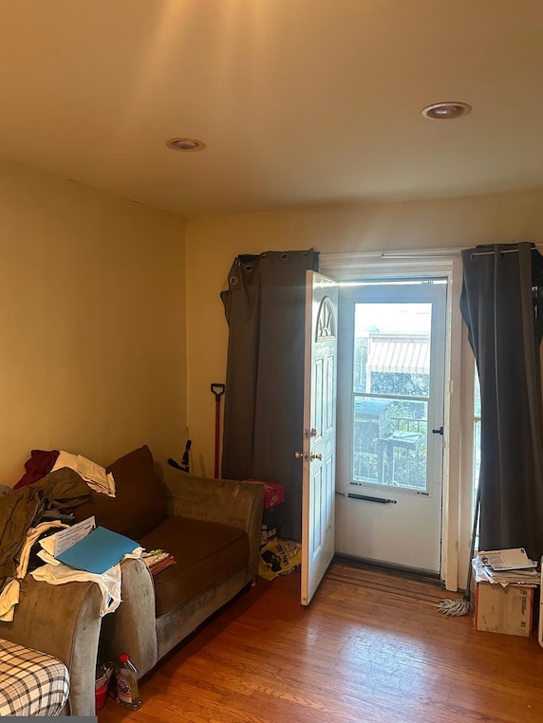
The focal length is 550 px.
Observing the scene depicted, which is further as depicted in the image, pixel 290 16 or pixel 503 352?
pixel 503 352

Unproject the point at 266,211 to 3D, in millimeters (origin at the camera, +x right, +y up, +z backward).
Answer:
(-37, 1049, -3789)

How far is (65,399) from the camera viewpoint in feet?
10.1

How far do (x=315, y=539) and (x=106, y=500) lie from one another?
1.25 metres

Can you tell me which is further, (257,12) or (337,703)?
(337,703)

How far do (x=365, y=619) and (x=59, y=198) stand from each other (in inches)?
115

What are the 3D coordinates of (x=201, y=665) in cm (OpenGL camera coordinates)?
(-34, -150, -270)

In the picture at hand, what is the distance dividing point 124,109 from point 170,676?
250cm

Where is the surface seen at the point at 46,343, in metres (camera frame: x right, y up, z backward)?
(-1.22, 0.10, -2.95)

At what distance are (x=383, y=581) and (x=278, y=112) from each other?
294cm

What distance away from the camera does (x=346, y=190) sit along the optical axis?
3.15 meters

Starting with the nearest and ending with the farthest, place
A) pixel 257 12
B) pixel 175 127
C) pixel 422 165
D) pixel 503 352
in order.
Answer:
pixel 257 12
pixel 175 127
pixel 422 165
pixel 503 352

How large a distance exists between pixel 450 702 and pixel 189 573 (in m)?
1.33

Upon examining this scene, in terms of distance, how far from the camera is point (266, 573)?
3.62 metres

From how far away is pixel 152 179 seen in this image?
298cm

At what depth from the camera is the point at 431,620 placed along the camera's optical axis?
10.4 ft

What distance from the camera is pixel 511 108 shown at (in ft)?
6.39

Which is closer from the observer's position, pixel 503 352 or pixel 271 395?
pixel 503 352

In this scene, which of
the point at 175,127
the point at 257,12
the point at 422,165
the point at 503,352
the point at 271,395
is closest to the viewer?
the point at 257,12

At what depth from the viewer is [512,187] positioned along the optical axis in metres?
3.08

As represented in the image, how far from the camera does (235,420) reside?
3913mm

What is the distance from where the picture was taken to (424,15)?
1.37 metres

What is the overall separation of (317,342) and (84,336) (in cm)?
137
